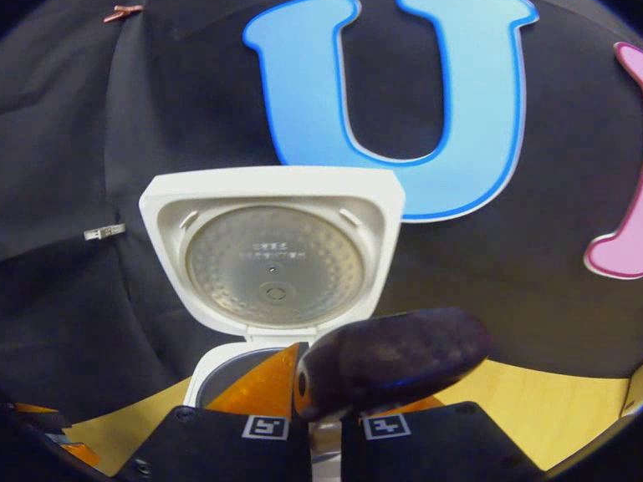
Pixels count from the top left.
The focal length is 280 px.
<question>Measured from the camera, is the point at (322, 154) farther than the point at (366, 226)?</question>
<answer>Yes.</answer>
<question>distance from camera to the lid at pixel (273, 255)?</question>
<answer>256 millimetres.</answer>
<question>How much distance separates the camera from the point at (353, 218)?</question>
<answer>231 millimetres.</answer>
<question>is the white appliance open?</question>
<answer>yes, its lid is up</answer>
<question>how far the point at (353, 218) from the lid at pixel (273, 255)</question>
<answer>87 millimetres.</answer>
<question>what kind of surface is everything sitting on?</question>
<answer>a light wood tabletop</answer>
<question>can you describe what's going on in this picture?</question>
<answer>a gripper with orange fingers is holding a dark purple, eggplant-like object in front of an open white appliance that looks like a rice cooker. the appliance sits on a light wood surface. behind it is a black cloth with a big blue letter u and part of a pink letter on it.</answer>
